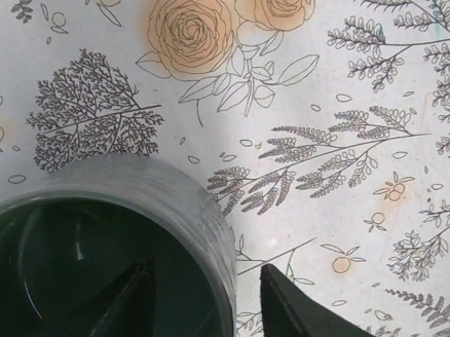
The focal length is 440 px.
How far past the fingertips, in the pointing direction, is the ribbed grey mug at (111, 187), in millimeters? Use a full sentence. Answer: The remaining forward travel before the fingers are even with the ribbed grey mug at (111, 187) is 6 mm.
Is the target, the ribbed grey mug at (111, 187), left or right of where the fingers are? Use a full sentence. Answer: The side of the gripper that the ribbed grey mug at (111, 187) is on is the left.
